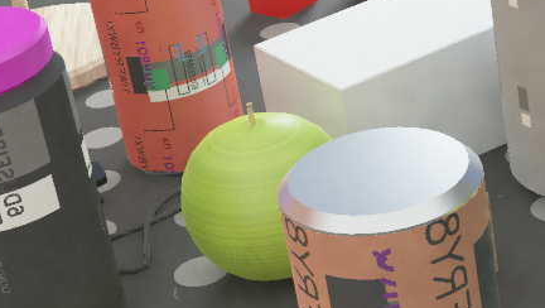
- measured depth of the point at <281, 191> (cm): 45.9
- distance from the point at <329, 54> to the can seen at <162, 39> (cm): 8.5
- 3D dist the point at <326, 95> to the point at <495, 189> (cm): 9.2
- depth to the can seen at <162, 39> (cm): 70.9
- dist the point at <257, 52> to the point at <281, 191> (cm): 26.8
